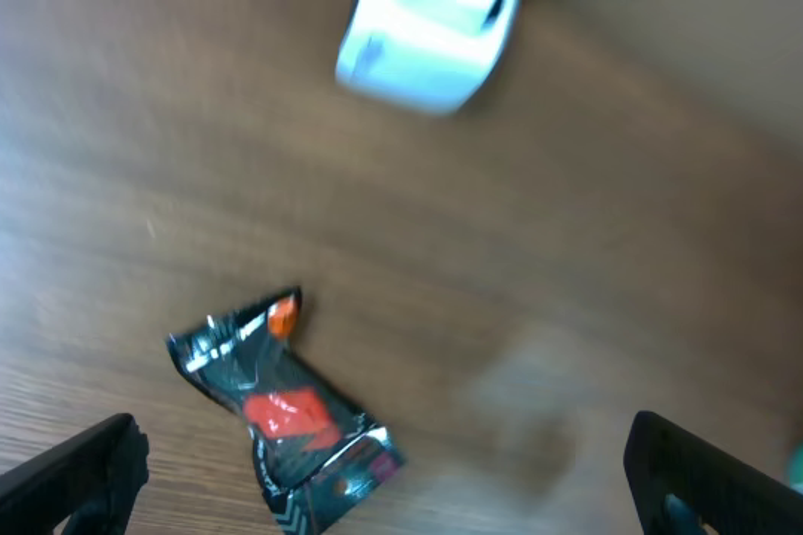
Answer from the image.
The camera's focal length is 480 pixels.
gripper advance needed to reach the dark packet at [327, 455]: 13.5 cm
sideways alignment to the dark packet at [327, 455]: left: 3.4 cm
